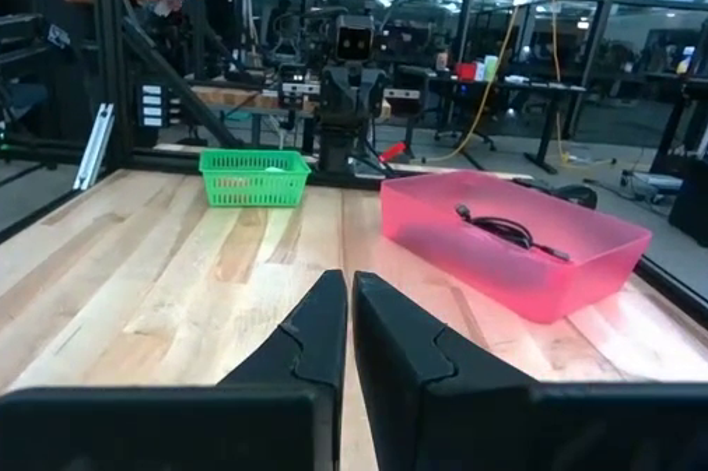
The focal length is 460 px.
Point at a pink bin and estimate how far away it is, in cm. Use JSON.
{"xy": [544, 287], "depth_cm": 40.5}
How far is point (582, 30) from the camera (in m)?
4.217
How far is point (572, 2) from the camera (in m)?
4.174
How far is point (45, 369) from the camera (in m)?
0.321
